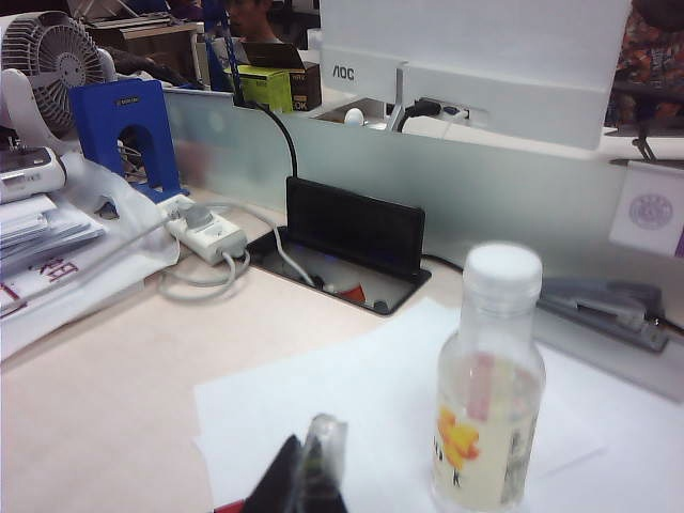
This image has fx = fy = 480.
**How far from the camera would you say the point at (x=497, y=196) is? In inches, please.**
22.5 in

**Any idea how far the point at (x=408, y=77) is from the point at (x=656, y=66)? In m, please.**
2.303 m

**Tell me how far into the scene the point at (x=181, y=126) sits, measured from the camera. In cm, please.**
86.4 cm

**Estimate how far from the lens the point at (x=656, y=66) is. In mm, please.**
2429 mm

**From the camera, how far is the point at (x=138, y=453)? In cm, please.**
40.6 cm

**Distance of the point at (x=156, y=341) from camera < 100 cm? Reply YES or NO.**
YES

